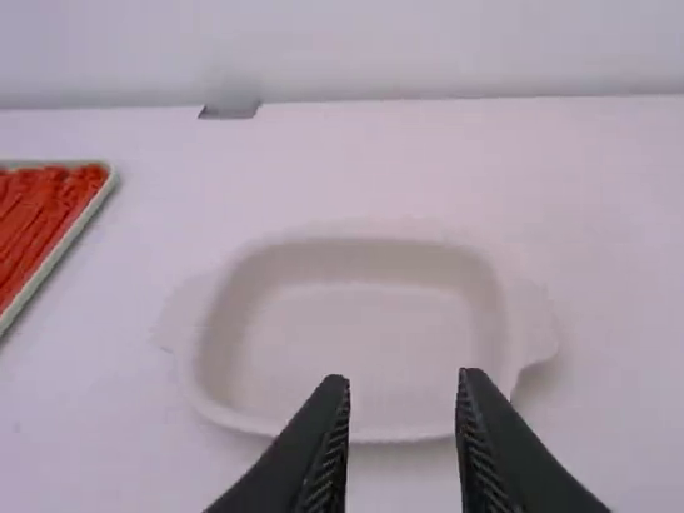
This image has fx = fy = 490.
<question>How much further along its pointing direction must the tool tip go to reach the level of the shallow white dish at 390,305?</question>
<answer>21.3 centimeters</answer>
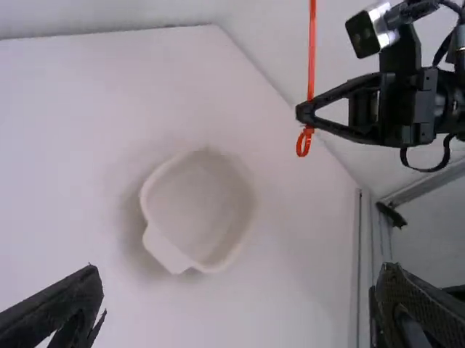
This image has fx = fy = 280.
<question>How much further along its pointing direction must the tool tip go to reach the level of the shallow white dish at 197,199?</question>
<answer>29.2 centimeters</answer>
